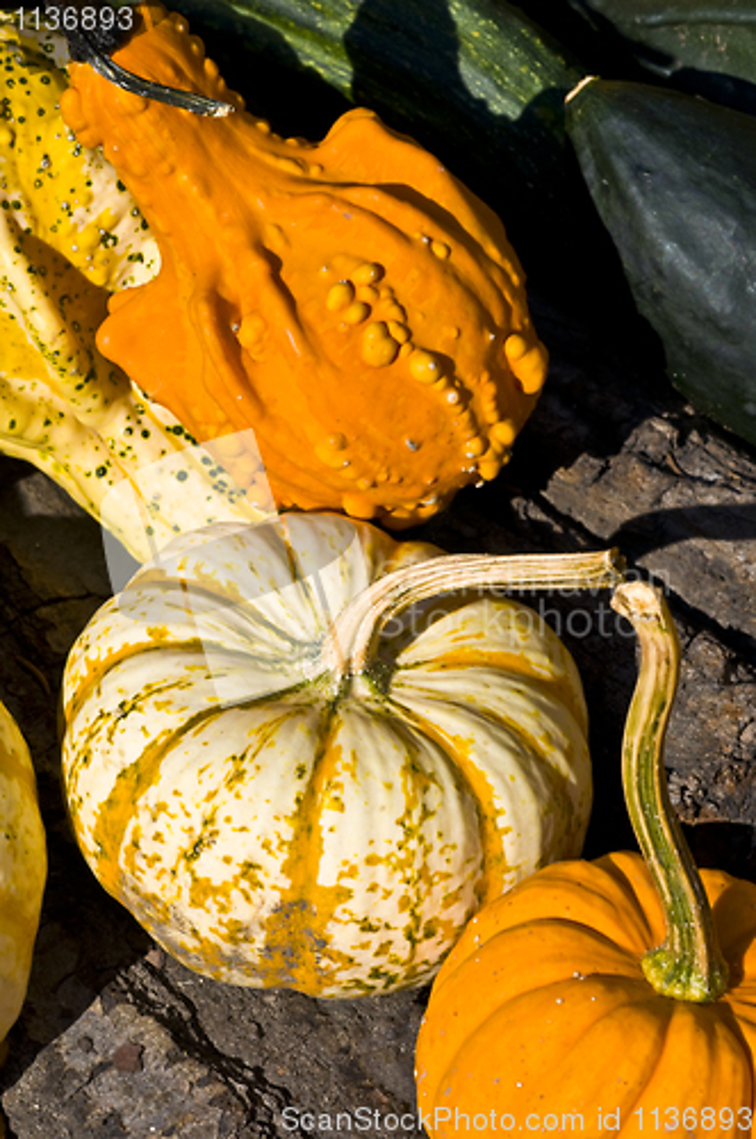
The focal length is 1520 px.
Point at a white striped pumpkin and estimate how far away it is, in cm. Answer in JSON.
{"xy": [315, 757], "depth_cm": 29.0}
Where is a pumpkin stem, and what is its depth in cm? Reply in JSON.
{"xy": [654, 809], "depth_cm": 27.3}
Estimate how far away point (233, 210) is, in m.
0.316
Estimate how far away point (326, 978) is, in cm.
30.0
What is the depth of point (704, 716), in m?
0.349
